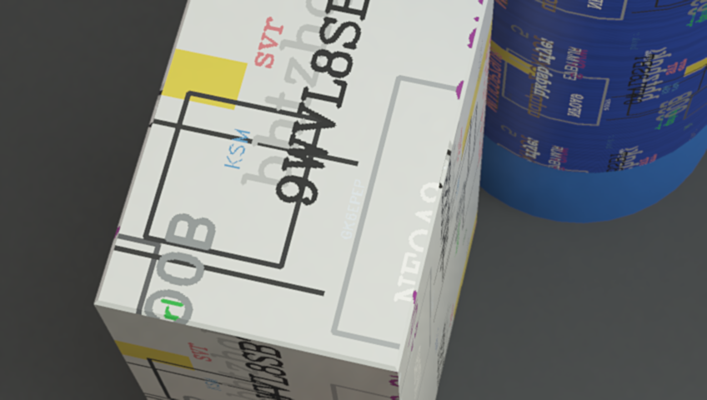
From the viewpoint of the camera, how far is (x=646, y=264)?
1.722 feet

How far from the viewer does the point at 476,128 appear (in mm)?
435

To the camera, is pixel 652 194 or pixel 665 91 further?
pixel 652 194

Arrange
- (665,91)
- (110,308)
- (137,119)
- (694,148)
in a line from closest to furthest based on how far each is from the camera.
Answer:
(110,308) < (665,91) < (694,148) < (137,119)

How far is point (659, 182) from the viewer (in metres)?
0.514

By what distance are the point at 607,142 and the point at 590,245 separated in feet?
0.202

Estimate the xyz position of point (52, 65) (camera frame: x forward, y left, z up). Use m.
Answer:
(0.557, 0.095, 0.043)

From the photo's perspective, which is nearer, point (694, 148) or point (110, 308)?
point (110, 308)

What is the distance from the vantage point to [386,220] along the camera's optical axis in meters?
0.361

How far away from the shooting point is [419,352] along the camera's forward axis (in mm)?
402

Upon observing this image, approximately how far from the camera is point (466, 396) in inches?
20.17

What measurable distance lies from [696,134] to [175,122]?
0.602 feet

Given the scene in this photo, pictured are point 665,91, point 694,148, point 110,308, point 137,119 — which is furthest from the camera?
point 137,119

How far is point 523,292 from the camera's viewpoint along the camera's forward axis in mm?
523

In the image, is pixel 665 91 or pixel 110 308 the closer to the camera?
pixel 110 308

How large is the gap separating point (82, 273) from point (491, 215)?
125 millimetres

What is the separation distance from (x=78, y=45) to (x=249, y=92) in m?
0.199

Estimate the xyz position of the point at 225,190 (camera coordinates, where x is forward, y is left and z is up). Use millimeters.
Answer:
(365, 27, 2)

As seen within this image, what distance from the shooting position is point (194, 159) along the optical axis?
36.8 centimetres

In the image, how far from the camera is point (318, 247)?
360 millimetres

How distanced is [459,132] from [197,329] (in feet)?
0.237

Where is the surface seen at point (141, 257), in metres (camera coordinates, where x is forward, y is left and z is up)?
(0.360, 0.043, -0.012)

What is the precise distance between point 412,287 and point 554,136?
130 millimetres
